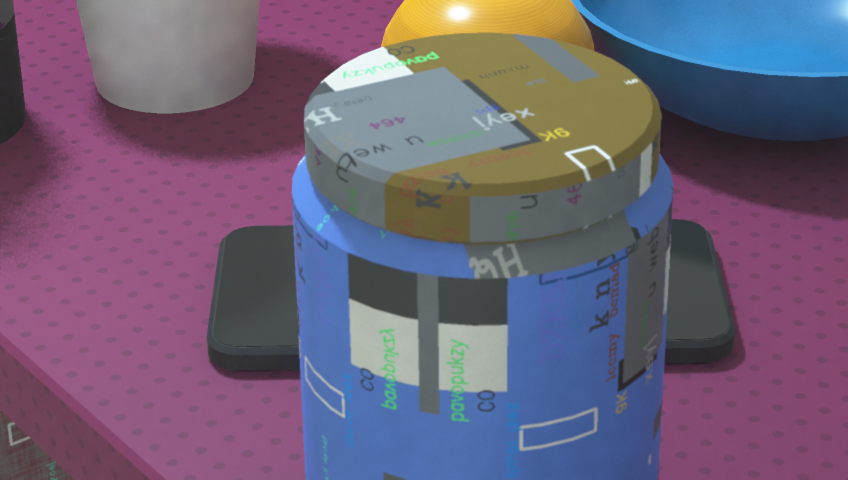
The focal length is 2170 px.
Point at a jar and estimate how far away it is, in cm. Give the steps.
Pixel: (482, 264)
Edges: (295, 256), (669, 256)
Span in pixels = 669 - 295 = 374 px
Real span ≈ 8.5 cm
Distance from the camera = focal length · real span / span in pixels = 2170 · 8.5 / 374 = 49.3 cm
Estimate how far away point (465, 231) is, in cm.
46.2
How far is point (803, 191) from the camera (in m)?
0.703
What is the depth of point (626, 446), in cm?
50.3
